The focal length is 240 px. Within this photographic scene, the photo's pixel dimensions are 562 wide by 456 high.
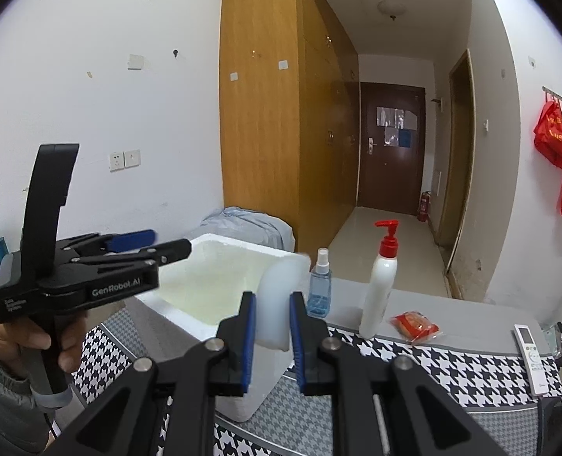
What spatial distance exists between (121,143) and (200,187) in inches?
24.79

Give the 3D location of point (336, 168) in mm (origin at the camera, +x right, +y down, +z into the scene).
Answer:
(531, -568, 2204)

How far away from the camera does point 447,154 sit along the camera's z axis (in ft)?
7.139

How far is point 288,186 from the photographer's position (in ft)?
4.745

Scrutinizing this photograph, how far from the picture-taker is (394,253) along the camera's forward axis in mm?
313

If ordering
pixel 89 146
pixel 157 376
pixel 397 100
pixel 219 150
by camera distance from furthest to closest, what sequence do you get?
pixel 397 100
pixel 219 150
pixel 89 146
pixel 157 376

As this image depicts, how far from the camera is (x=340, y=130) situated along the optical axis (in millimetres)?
2214

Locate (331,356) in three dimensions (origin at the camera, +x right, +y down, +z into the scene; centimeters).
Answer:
(1.7, 4.3, 7.0)

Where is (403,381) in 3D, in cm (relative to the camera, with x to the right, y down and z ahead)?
(3.8, 4.7, 5.5)

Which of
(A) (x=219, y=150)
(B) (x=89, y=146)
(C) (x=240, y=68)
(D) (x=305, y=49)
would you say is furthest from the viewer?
(A) (x=219, y=150)

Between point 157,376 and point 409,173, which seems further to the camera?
point 409,173

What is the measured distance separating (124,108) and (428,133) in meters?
3.641

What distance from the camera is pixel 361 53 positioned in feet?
9.143

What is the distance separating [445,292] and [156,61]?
2522 mm

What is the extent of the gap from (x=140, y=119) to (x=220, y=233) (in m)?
0.797

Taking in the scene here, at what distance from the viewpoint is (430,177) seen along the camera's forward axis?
3052mm

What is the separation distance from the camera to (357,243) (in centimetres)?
244.9

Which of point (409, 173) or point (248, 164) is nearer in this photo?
point (248, 164)

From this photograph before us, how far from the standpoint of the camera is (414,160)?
10.157ft

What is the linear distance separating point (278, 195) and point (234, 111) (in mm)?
639

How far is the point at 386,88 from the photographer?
289.7 centimetres

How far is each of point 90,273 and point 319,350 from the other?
0.137 metres

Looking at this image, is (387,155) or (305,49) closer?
(305,49)
